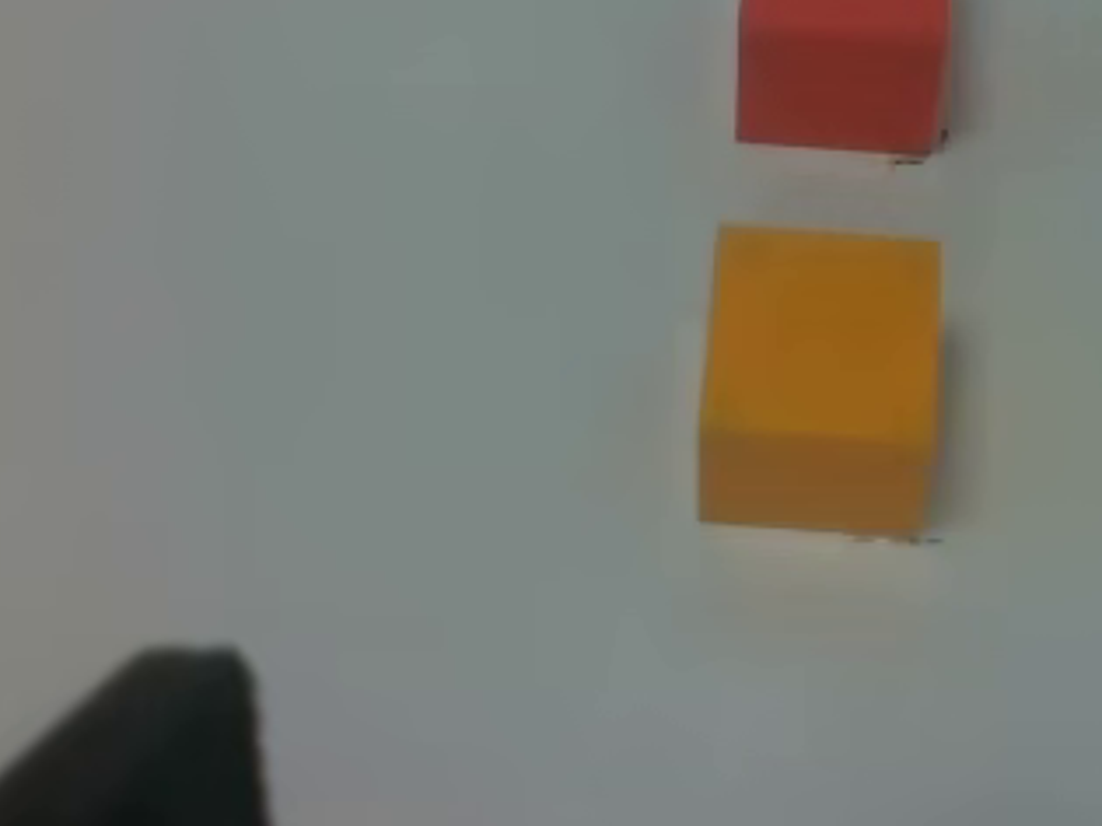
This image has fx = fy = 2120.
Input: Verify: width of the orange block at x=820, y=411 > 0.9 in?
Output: Yes.
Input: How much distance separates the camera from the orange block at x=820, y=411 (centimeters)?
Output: 36.3
